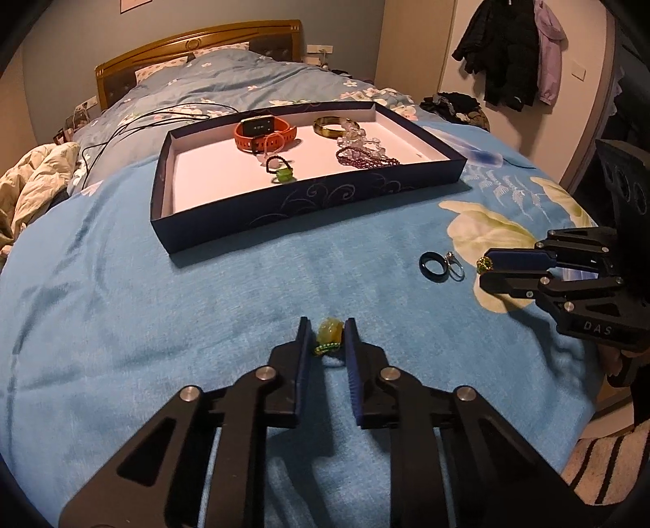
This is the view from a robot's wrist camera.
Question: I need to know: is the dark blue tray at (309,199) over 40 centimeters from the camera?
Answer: No.

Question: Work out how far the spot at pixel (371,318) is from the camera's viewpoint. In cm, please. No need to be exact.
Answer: 14 centimeters.

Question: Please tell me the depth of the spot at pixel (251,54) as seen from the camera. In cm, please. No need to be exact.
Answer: 132 centimeters.

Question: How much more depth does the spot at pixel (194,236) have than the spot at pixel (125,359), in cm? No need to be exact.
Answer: 5 centimeters.

